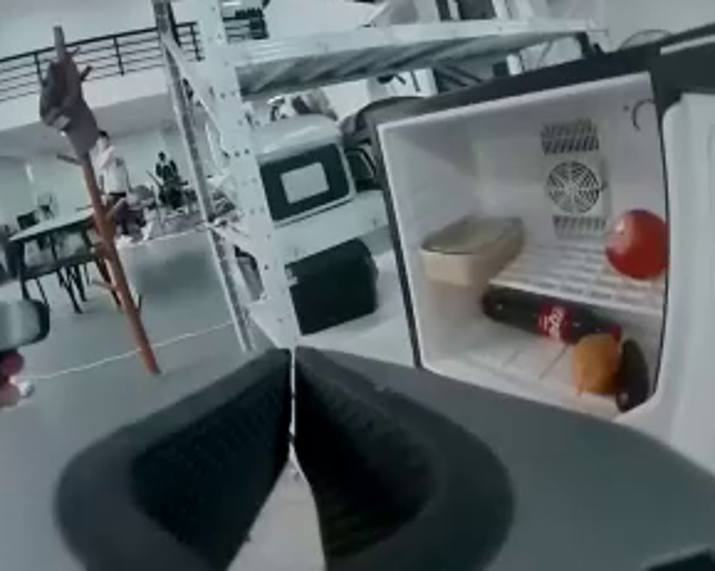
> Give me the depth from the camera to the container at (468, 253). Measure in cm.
About 51.5 cm.
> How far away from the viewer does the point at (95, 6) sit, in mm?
About 3896 mm.
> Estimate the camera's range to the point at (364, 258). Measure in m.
About 1.114 m.
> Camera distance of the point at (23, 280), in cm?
About 216.7 cm.
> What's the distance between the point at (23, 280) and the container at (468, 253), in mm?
About 3061 mm.
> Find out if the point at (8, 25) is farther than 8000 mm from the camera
Nope.
